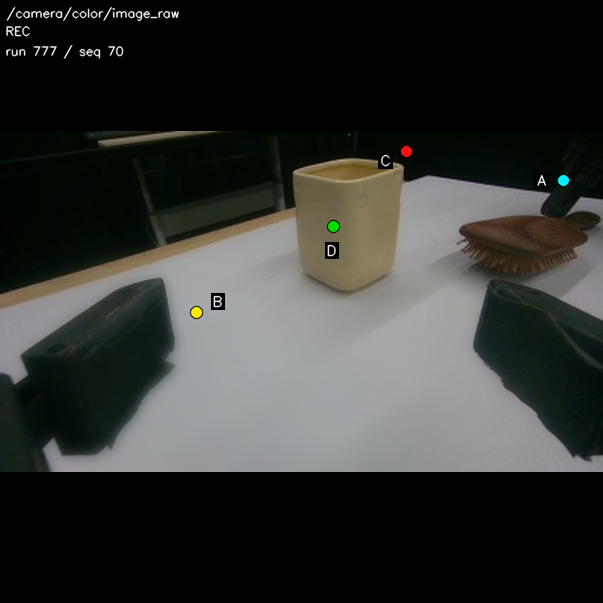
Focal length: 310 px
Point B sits 12 inches from the camera.
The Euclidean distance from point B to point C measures 43 inches.
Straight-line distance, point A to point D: 12 inches.
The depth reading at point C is 44 inches.
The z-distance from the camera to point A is 14 inches.
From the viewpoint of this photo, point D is 11 inches away.
